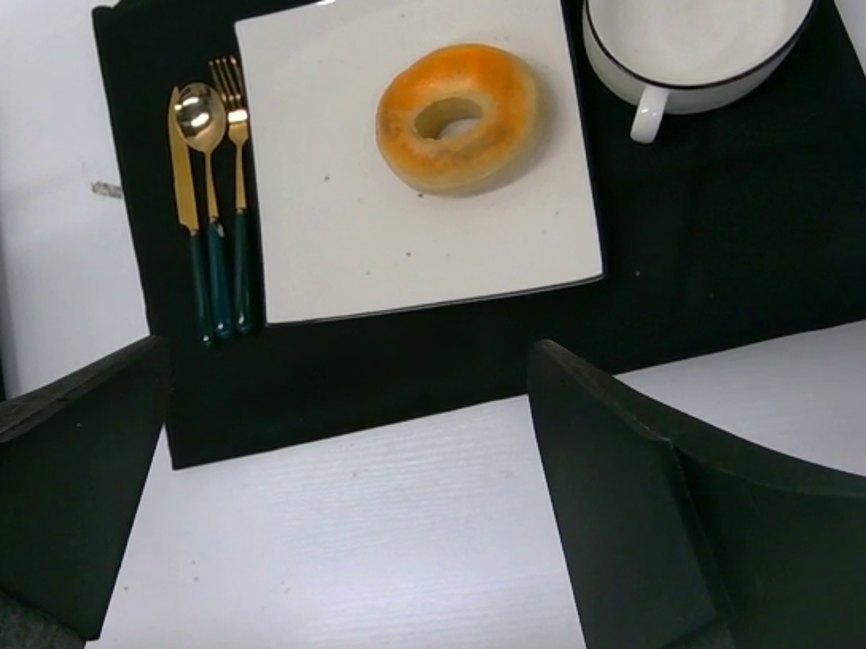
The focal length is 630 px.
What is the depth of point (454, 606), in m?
0.378
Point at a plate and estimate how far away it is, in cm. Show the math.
Pixel: (325, 217)
Edges: (254, 153), (578, 104)
Size in the image = √((578 − 254)² + (153 − 104)²) = 328 px
Actual size ≈ 20.9 cm
Distance from the camera = focal length × actual size / size in the image = 630 × 20.9 / 328 = 40.1 cm
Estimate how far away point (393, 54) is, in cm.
39.9
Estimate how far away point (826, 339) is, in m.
0.322
